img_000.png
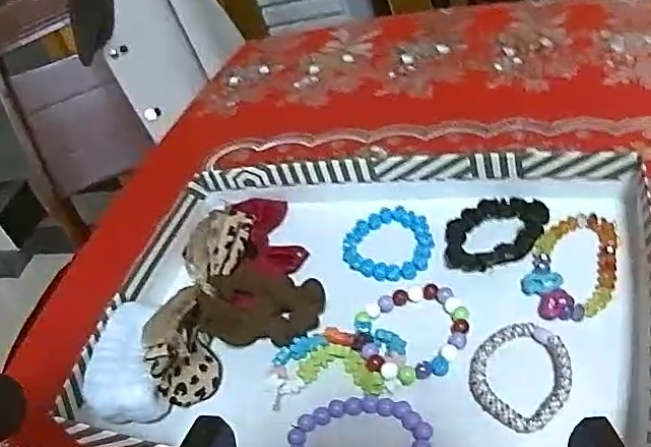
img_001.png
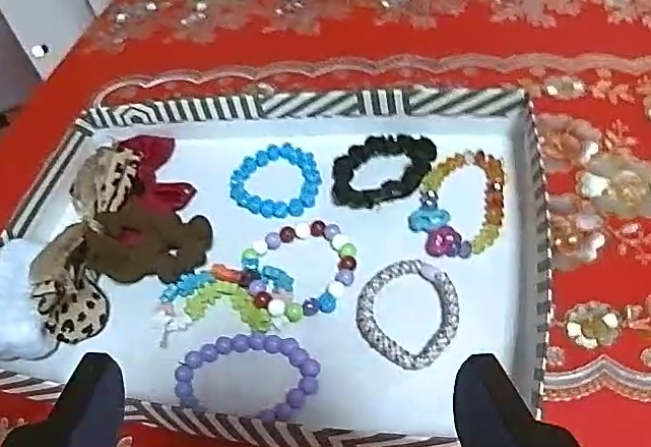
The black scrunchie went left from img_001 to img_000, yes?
no

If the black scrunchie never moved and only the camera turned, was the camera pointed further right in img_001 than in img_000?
yes

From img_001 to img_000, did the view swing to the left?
yes

